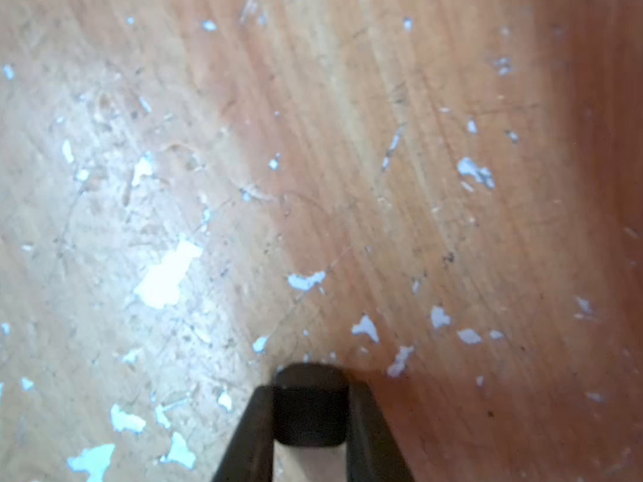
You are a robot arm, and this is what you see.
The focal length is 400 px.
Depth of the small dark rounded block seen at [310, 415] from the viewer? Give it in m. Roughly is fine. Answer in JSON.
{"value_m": 0.09}
